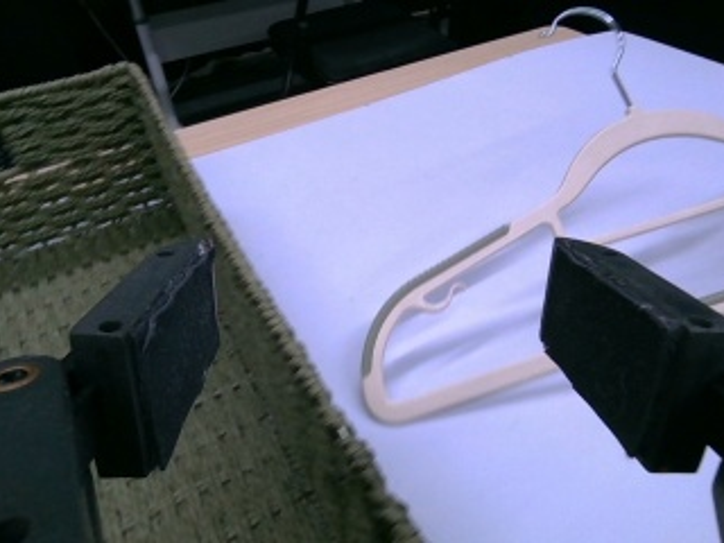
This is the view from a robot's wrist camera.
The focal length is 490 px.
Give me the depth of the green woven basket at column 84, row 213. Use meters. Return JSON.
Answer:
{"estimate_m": 0.359}
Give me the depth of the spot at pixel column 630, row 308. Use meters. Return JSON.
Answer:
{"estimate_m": 0.081}
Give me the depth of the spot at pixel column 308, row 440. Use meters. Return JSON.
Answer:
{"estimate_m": 0.179}
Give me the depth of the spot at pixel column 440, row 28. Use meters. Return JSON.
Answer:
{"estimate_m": 1.346}
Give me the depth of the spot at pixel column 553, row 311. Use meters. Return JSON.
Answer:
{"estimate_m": 0.105}
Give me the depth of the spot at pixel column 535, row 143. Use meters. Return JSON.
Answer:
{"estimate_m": 0.466}
